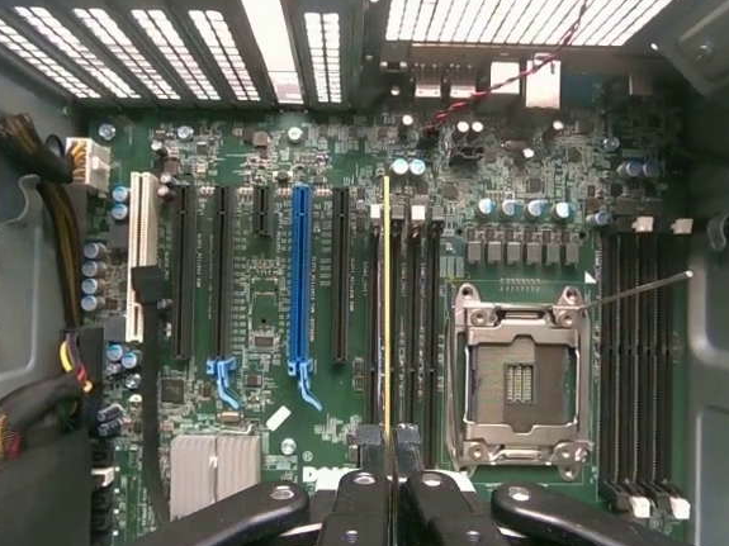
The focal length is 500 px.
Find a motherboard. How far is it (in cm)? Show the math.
Pixel: (487, 252)
Opposite edges: (88, 319), (685, 308)
Apparent size = √((685 - 88)² + (319 - 308)²) = 597 px
Physical size ≈ 31.9 cm
Depth = focal length · physical size / apparent size = 500 · 31.9 / 597 = 26.7 cm
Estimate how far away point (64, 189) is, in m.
0.239
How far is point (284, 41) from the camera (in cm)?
19.3
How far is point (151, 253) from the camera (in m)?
0.255
